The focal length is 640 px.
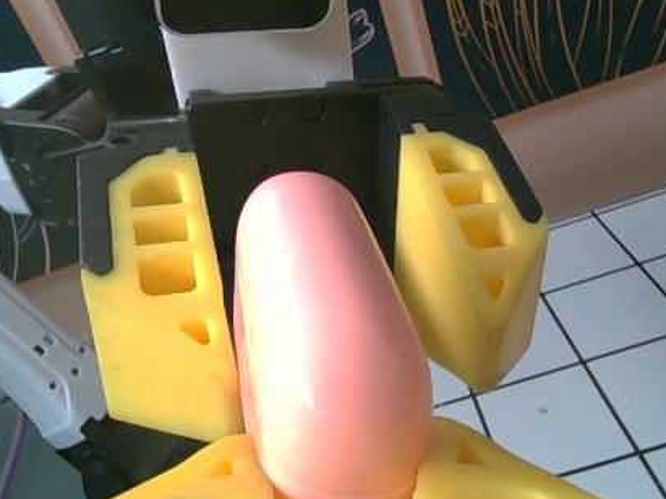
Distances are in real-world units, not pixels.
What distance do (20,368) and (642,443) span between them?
0.456 meters

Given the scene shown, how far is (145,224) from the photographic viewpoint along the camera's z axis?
129 millimetres

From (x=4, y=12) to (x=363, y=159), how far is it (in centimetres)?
60.0

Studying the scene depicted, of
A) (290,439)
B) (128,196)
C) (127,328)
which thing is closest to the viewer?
(290,439)

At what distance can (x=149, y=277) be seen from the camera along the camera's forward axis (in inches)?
4.81

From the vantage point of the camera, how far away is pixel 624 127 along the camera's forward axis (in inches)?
30.14

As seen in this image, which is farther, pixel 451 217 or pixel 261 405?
pixel 451 217

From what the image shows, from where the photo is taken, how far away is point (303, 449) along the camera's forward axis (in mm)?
70

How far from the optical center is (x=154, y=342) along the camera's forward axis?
0.112 metres

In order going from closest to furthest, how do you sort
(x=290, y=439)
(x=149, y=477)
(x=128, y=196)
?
(x=290, y=439) < (x=128, y=196) < (x=149, y=477)

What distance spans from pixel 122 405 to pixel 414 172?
79 mm

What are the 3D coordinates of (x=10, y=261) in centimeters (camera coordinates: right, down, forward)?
(-39.3, 1.5, 77.4)

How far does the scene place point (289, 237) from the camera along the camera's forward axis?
0.293 feet

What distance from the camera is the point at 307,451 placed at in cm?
7.0

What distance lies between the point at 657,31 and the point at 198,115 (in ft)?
2.325

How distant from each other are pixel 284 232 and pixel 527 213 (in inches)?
2.81

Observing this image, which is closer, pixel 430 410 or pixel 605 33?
pixel 430 410

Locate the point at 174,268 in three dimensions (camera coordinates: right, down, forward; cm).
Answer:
(-3.0, 0.4, 12.3)

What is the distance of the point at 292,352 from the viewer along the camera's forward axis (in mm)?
75

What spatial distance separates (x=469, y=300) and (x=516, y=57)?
65.2 cm

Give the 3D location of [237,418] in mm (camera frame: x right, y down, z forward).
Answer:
(-17, 29, 112)

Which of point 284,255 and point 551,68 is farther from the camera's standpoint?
point 551,68

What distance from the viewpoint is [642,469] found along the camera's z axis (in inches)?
18.53
